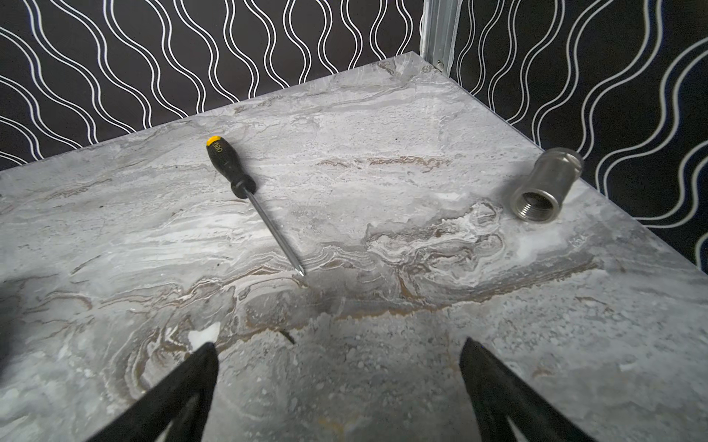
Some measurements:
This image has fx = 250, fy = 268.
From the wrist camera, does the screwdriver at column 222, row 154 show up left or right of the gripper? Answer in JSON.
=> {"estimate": "left"}
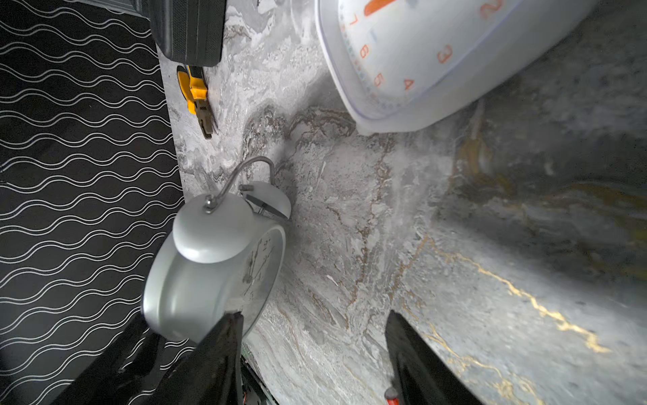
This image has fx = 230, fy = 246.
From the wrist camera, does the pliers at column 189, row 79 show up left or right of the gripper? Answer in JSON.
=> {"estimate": "left"}
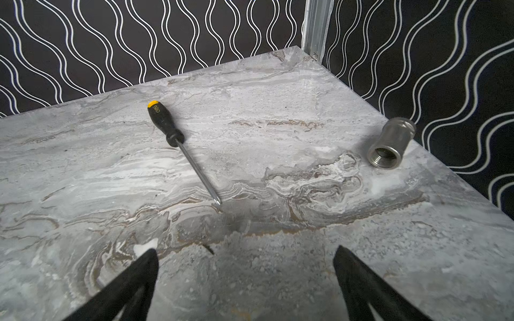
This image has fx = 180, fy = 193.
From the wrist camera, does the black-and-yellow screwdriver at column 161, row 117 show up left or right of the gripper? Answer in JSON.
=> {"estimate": "left"}
